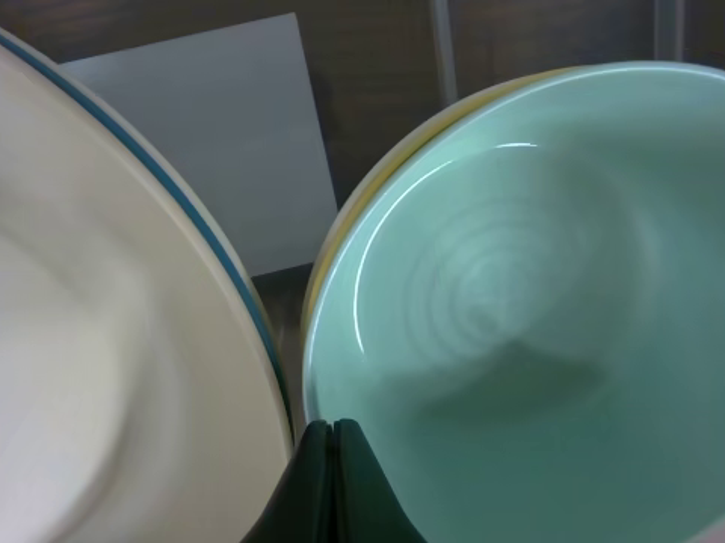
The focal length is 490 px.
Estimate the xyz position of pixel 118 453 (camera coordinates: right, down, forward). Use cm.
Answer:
(-7.0, 5.2, 13.6)

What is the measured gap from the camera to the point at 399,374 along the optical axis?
141 millimetres

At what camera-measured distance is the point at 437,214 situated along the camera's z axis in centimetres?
13.1

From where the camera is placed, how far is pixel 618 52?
156 mm

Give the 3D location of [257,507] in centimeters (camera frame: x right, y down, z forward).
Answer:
(-2.7, 6.1, 12.5)

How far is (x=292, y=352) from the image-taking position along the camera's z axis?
0.162 m

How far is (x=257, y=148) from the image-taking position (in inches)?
5.63

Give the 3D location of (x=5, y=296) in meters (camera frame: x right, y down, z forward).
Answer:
(-0.093, 0.006, 0.122)

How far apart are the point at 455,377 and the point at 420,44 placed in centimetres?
9.8

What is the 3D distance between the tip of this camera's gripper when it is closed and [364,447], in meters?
0.017

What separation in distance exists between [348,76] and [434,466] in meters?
0.114

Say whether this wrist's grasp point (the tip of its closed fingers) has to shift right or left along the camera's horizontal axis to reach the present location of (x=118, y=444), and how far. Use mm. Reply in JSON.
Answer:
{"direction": "left", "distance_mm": 64}

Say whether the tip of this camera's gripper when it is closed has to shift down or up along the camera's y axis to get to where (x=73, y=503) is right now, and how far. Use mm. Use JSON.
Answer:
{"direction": "down", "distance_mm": 34}

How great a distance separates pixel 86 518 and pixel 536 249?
0.151 m

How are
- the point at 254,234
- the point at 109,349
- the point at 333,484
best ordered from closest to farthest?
the point at 333,484 → the point at 109,349 → the point at 254,234

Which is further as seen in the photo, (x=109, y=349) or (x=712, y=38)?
(x=712, y=38)

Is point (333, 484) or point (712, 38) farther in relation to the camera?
point (712, 38)

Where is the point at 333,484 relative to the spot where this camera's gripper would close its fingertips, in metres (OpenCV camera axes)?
(0.001, -0.004, -0.026)

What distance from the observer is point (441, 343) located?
0.467 feet

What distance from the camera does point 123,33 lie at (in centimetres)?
12.9

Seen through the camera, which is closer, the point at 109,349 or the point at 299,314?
the point at 109,349

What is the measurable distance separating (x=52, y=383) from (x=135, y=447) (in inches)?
1.13

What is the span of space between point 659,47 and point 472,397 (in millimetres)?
125

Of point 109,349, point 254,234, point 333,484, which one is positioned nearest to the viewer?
point 333,484

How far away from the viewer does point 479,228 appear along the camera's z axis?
0.437 ft

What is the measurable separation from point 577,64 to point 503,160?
0.181 feet

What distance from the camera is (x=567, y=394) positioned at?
0.143m
